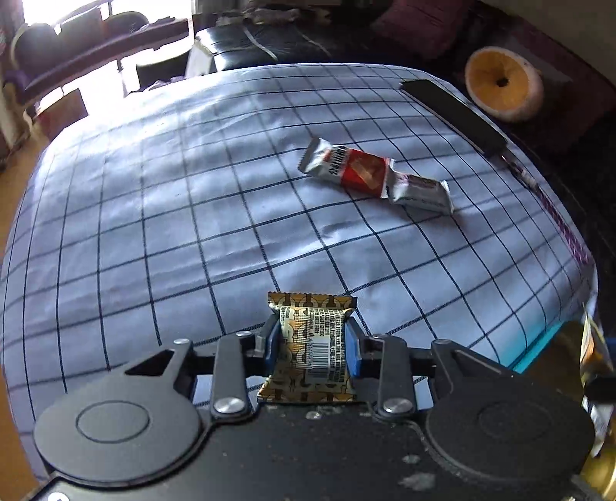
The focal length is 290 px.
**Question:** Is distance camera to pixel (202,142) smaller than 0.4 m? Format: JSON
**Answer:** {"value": true}

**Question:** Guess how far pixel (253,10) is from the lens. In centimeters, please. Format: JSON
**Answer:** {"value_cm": 131.5}

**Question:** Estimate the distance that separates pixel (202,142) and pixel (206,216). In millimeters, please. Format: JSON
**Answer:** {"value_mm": 91}

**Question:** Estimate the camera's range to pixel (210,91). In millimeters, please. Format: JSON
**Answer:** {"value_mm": 288}

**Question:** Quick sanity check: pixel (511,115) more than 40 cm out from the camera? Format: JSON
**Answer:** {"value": true}

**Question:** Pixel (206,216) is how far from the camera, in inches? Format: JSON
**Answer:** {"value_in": 7.9}

